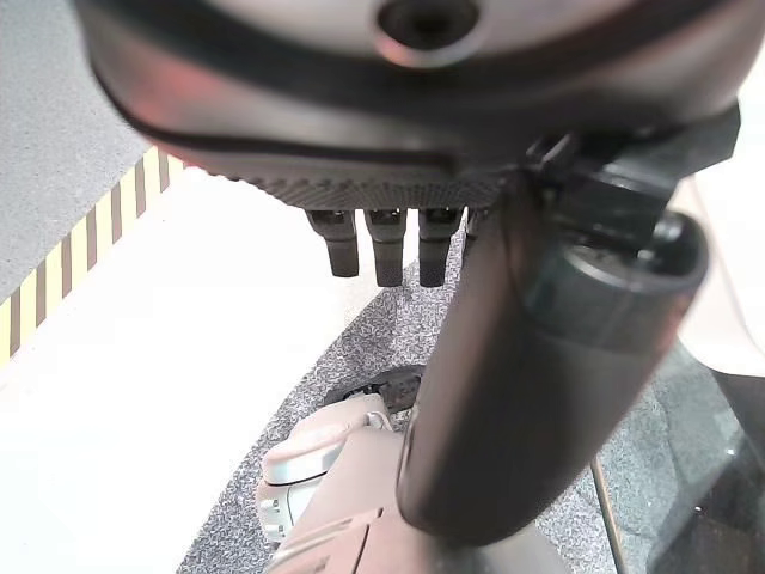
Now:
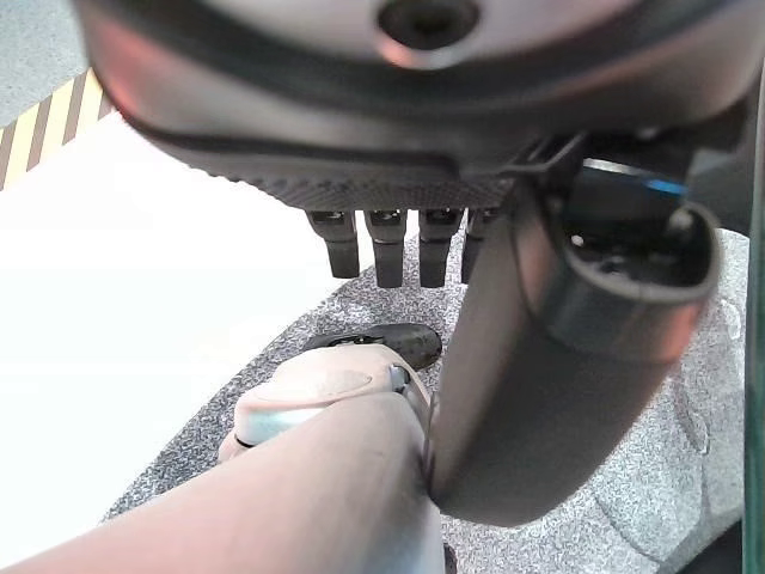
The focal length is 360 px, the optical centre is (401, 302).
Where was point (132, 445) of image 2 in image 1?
[174, 536]
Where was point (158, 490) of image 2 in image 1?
[202, 570]
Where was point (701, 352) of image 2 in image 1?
hidden
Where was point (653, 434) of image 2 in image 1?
hidden
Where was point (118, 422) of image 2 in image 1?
[159, 519]
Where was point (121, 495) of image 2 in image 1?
out of view
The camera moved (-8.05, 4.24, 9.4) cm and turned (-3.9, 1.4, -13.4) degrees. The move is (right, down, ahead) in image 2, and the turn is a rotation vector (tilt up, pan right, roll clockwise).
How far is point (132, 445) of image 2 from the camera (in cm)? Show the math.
Same point in image 1: (174, 536)
Lens distortion: small
Without the rotation = (174, 536) rotated by (3.9, -1.4, 13.4) degrees = (125, 449)
Parallax in x = 125 - 132 = -7 px, too small to triangulate
Depth ~ 45.6 cm
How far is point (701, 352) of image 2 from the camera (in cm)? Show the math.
Same point in image 1: hidden, so can't triangulate
Depth ~ 56.4 cm
